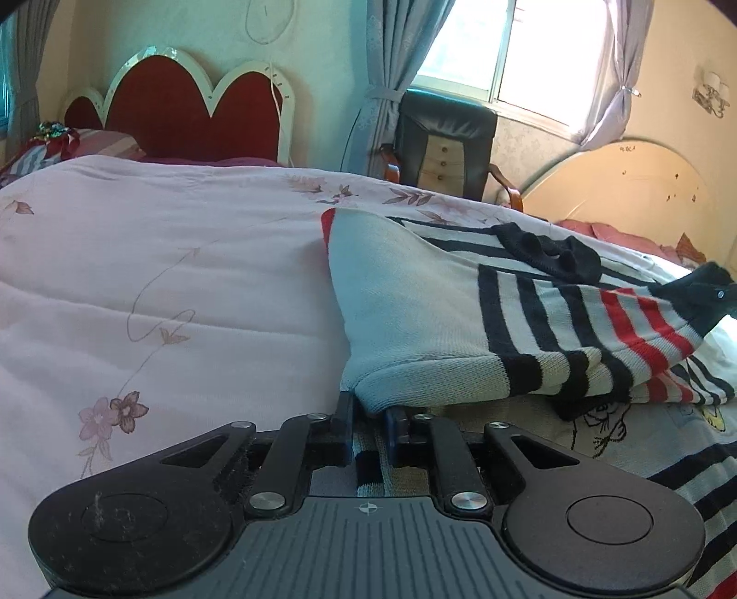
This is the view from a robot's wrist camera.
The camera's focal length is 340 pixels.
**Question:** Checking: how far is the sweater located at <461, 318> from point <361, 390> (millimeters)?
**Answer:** I'd say 76 millimeters.

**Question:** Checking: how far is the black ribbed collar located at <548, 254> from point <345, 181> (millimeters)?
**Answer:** I'd say 249 millimeters.

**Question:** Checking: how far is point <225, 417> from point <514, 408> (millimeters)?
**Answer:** I'd say 138 millimeters.

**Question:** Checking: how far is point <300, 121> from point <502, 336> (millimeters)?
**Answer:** I'd say 1548 millimeters.

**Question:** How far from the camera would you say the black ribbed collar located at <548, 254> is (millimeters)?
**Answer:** I'd say 340 millimeters.

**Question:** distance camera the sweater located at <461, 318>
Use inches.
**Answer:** The sweater located at <461, 318> sits about 7.2 inches away.

